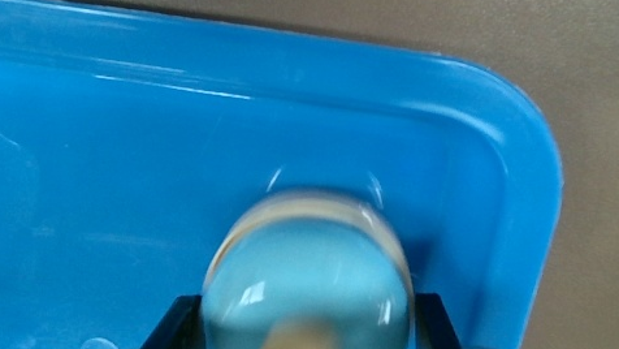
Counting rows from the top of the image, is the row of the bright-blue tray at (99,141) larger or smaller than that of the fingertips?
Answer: The row number is smaller for the bright-blue tray at (99,141).
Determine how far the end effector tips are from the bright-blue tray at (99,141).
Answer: I'd put it at 8.9 centimeters.
